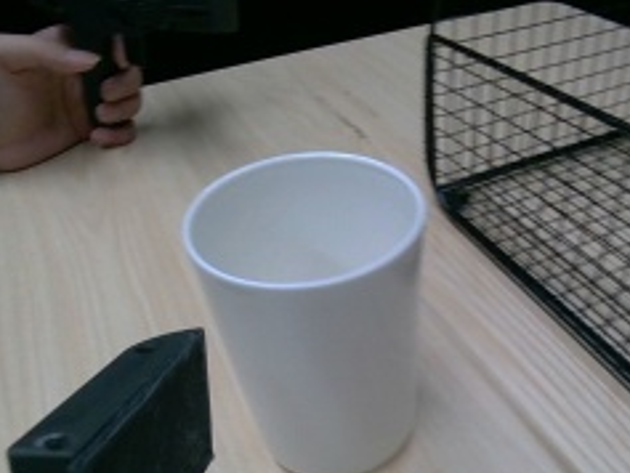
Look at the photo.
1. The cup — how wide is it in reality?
63 millimeters.
